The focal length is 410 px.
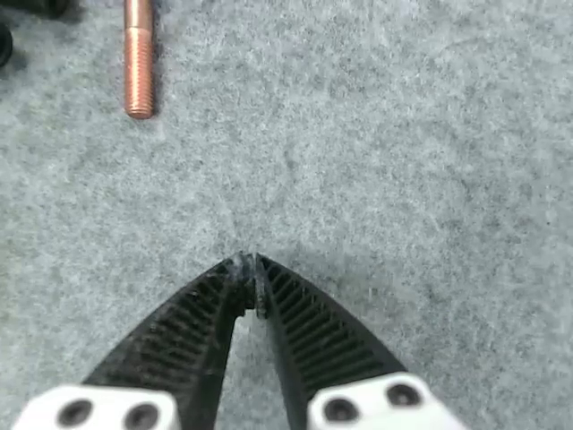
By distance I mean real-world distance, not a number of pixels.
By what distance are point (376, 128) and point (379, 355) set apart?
0.094 meters

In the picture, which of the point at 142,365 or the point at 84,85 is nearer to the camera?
the point at 142,365

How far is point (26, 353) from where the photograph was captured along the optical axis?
0.424 feet

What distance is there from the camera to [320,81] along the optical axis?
0.509ft

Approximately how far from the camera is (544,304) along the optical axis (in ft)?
0.496

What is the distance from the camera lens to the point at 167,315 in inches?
3.98

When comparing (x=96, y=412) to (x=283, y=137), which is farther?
(x=283, y=137)

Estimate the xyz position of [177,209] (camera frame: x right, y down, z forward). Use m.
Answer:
(-0.036, 0.000, 0.141)

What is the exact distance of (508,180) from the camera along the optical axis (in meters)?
0.159

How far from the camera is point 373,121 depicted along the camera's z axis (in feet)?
0.516

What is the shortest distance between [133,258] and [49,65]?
74 millimetres

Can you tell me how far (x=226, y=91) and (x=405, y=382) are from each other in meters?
0.113

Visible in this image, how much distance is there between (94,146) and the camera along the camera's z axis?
14.1 centimetres

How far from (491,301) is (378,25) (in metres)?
0.115

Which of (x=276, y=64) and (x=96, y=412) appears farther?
(x=276, y=64)

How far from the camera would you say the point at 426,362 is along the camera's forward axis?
0.143 m

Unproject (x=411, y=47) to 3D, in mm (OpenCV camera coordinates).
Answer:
(52, -65, 163)

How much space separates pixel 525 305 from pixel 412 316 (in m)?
0.045

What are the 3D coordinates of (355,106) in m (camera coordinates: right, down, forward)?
(0.029, -0.040, 0.157)

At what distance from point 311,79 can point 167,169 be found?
6.4 cm

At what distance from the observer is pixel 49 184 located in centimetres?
13.7
